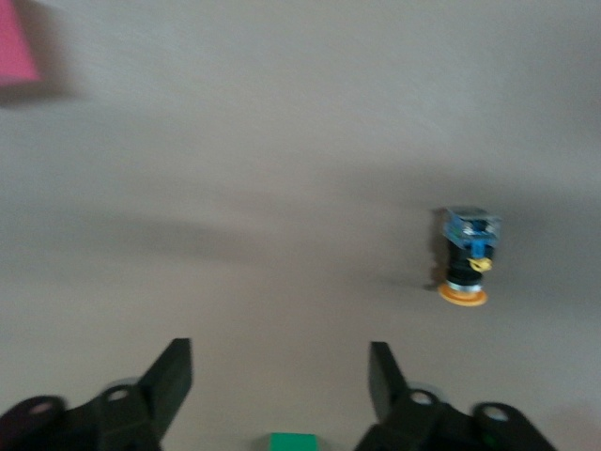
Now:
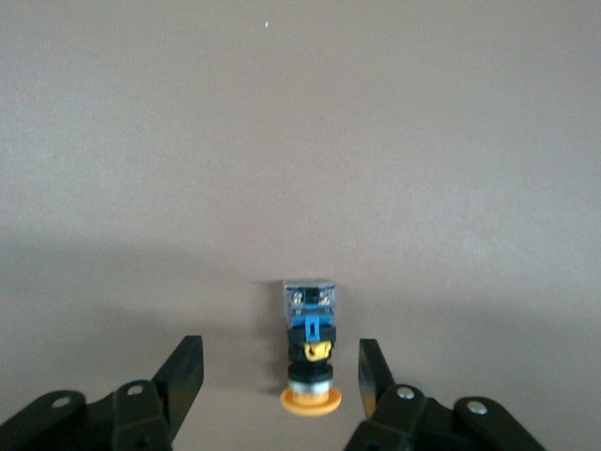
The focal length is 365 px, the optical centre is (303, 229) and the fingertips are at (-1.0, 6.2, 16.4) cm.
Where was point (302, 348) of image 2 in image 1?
[467, 261]
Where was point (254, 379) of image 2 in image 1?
[422, 279]
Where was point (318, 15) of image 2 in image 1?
out of view
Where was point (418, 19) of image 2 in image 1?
out of view
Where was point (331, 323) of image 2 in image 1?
[493, 245]
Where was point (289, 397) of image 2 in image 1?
[446, 292]
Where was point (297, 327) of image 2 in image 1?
[465, 247]
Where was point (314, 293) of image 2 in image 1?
[482, 223]
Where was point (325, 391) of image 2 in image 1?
[475, 291]
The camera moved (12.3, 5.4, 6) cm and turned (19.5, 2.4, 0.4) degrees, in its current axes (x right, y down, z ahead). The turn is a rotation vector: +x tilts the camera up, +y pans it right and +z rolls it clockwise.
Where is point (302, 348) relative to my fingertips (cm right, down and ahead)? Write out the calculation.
In image 1: (467, 261)
Lens distortion: small
Without the rotation = (467, 261) rotated by (-19.5, -2.4, -0.4) degrees = (464, 392)
Parallax in x = 464 - 302 = 162 px
Pixels from centre = 464 - 303 = 161 px
Depth = (focal length * move right - pixels from centre * move ahead) / parallax = (365 * 12.3 - 161 * 6) / 162 = (4489.5 - 966) / 162 = 3523.5 / 162 = 21.8 cm
Right of the camera = (x - centre x) * depth / focal length = (302 - 303) * 21.8 / 365 = -0.1 cm
Down from the camera = (y - centre y) * depth / focal length = (348 - 229) * 21.8 / 365 = 7.1 cm
From the fingertips = (right, down, depth) - fingertips = (-0.1, 7.1, 21.8) - (-1.0, 6.2, 16.4) = (0.9, 0.9, 5.4) cm
Would closing now pinch that exact spot? no
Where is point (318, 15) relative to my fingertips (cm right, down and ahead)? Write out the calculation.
In image 1: out of view, so can't triangulate
Depth ≈ 25.4 cm
Right of the camera = (x - centre x) * depth / focal length = (318 - 303) * 25.4 / 365 = 1.0 cm
Down from the camera = (y - centre y) * depth / focal length = (15 - 229) * 25.4 / 365 = -14.9 cm
From the fingertips = (right, down, depth) - fingertips = (1.0, -14.9, 25.4) - (-1.0, 6.2, 16.4) = (2.0, -21.1, 9.0) cm
Would closing now pinch that exact spot? no
